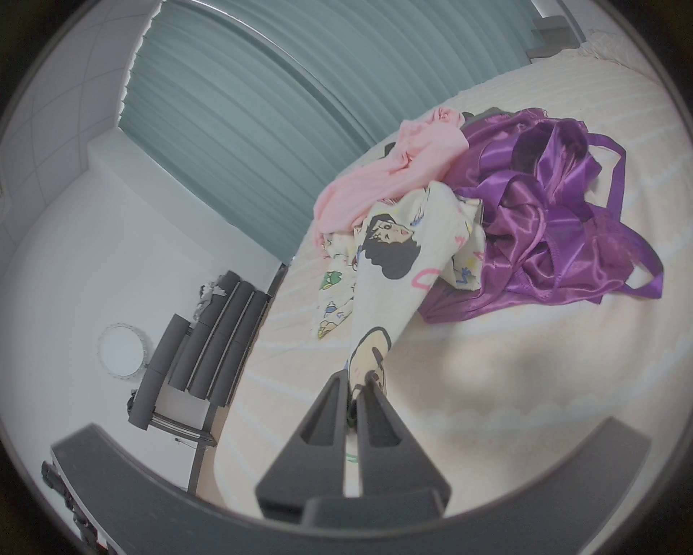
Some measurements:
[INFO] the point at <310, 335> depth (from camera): 0.301 m.
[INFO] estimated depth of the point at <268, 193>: 1.548 m.
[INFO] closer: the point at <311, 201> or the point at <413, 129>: The point at <413, 129>.
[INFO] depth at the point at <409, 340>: 0.174 m.
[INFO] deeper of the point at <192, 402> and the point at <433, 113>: The point at <192, 402>.
